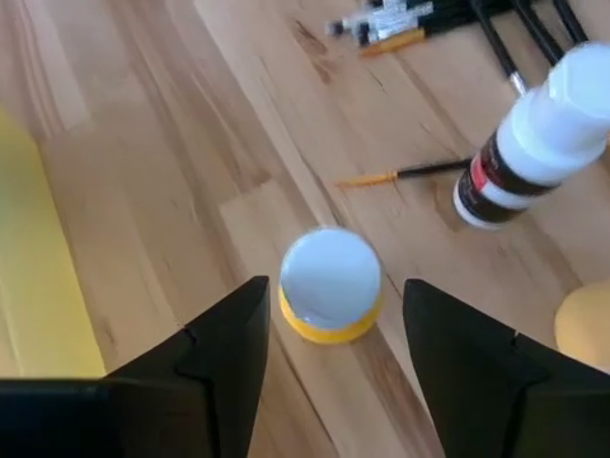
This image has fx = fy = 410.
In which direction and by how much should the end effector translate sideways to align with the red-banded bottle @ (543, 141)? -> 6.9 centimetres right
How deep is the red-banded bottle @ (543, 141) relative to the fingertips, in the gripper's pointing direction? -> 4.2 centimetres
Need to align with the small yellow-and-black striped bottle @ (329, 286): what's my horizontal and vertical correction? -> 0.3 centimetres left; 0.5 centimetres up
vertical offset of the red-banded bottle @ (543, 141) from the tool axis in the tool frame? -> 3.7 centimetres up
